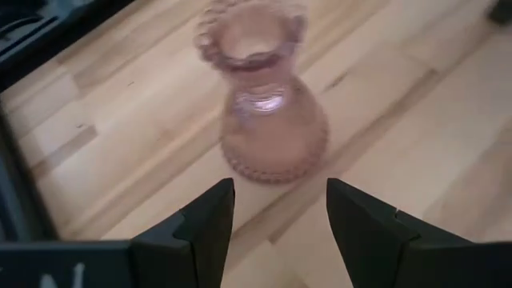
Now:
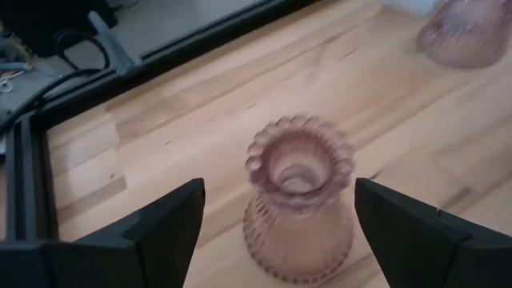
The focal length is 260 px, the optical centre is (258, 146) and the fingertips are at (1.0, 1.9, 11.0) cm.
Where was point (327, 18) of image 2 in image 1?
out of view
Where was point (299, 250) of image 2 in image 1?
[277, 146]
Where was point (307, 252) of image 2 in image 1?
[285, 149]
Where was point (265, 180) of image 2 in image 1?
[221, 57]
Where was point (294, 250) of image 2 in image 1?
[272, 148]
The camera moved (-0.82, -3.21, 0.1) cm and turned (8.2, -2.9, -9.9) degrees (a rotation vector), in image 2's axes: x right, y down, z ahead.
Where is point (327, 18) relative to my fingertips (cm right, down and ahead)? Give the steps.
Same point in image 1: out of view, so can't triangulate
Estimated depth: about 28.4 cm
Right of the camera: about 7.7 cm
Down from the camera: about -14.2 cm
From the fingertips = (right, down, depth) - fingertips = (7.7, -14.2, 28.4) - (1.0, 1.9, 11.0) = (6.7, -16.1, 17.4) cm
Is that point where the fingertips would close? no
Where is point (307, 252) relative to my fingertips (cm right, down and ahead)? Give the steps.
Same point in image 1: (285, 149)
Lens distortion: small
With the camera's turn undone = (285, 149) rotated by (-8.2, 2.9, 9.9) degrees = (295, 192)
Disparity in y = 192 - 252 = -60 px
Pixels from centre = 192 - 146 = 46 px
Depth = (focal length * move down - pixels from centre * move ahead) / disparity = (260 * (-3.21) - 46 * 0.1) / (-60) = (-834.6 - 4.6) / (-60) = -839.2 / (-60) = 14.0 cm
Right of the camera = (x - centre x) * depth / focal length = (307 - 258) * 14.0 / 260 = 2.6 cm
Down from the camera = (y - centre y) * depth / focal length = (252 - 146) * 14.0 / 260 = 5.7 cm
From the fingertips = (right, down, depth) - fingertips = (2.6, 5.7, 14.0) - (1.0, 1.9, 11.0) = (1.6, 3.8, 3.0) cm
Is that point where the fingertips would close? no
